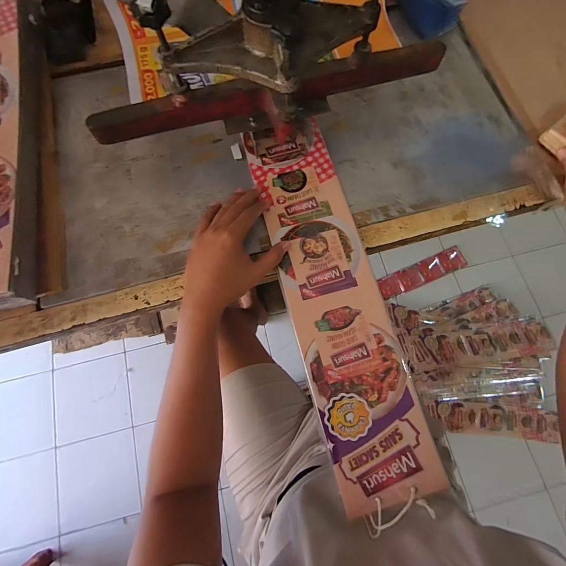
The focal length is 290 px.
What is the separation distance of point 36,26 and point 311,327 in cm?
68.2

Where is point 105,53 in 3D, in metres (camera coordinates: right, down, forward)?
(-0.315, -0.407, 0.514)

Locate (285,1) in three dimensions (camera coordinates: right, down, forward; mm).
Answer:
(3, -284, 291)

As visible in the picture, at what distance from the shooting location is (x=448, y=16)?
50.0cm

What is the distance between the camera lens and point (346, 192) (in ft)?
1.415

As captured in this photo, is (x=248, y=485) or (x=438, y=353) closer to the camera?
(x=248, y=485)

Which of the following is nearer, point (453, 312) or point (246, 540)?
point (246, 540)

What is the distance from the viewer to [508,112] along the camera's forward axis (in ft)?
1.534

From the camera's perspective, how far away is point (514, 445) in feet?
3.813

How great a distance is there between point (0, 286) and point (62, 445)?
4.002 feet

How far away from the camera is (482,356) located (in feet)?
3.713

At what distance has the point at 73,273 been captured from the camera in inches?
15.55

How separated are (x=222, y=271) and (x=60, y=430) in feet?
4.548

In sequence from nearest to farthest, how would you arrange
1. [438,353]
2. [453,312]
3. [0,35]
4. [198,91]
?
[198,91] → [0,35] → [438,353] → [453,312]

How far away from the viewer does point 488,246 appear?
1448 millimetres

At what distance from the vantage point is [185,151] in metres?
0.450

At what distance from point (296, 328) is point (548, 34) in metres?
0.676

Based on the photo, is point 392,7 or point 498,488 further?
point 498,488

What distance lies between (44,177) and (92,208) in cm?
8.8

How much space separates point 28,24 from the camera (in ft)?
1.556

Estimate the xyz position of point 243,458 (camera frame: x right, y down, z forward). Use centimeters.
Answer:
(-7.6, 33.2, 54.9)

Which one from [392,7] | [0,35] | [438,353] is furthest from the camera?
[438,353]

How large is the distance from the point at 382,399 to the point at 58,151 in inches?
23.16
